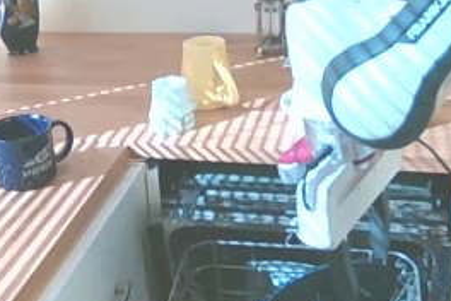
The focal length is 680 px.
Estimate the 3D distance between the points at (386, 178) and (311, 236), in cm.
14.8
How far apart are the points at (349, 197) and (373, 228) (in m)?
0.127
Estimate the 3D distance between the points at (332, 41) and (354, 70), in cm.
10.4
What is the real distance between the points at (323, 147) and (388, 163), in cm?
12.6
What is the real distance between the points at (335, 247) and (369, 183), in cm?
8.2
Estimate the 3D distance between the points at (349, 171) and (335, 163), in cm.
2.1
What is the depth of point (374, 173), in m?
0.771
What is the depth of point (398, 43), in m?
0.550
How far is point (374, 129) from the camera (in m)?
0.579
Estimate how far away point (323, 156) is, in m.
0.706
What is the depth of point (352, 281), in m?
0.762
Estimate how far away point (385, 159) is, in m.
0.790
